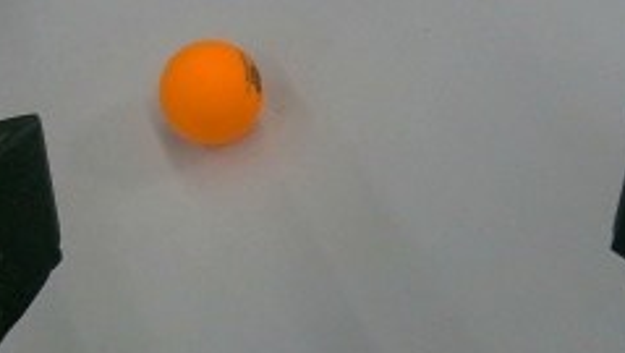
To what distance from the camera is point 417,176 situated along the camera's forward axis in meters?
0.227

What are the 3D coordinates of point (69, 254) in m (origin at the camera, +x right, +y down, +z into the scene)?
(-0.090, 0.029, 0.209)

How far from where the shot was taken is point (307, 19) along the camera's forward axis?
0.864 ft

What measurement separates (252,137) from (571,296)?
0.134 metres

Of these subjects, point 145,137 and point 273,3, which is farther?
point 273,3

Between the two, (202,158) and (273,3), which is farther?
(273,3)

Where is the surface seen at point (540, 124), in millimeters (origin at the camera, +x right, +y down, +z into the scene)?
(95, -22, 240)

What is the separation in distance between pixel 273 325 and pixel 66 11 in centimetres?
17.7

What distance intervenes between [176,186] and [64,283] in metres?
0.053

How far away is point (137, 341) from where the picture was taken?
0.196 metres

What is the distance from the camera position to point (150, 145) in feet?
0.758

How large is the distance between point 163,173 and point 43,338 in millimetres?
72

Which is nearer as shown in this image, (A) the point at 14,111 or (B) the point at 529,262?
(B) the point at 529,262

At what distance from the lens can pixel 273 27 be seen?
0.855ft

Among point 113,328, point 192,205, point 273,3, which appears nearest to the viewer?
point 113,328

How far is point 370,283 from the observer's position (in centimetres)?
20.8

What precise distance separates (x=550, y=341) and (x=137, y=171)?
16.4cm

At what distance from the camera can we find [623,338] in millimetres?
201

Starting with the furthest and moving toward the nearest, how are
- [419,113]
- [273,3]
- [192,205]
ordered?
1. [273,3]
2. [419,113]
3. [192,205]

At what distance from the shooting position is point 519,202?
8.80 inches

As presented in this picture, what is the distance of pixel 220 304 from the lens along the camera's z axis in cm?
20.3

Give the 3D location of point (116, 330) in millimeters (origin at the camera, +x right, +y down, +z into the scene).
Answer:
(-68, 53, 197)

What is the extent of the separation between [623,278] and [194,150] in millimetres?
168
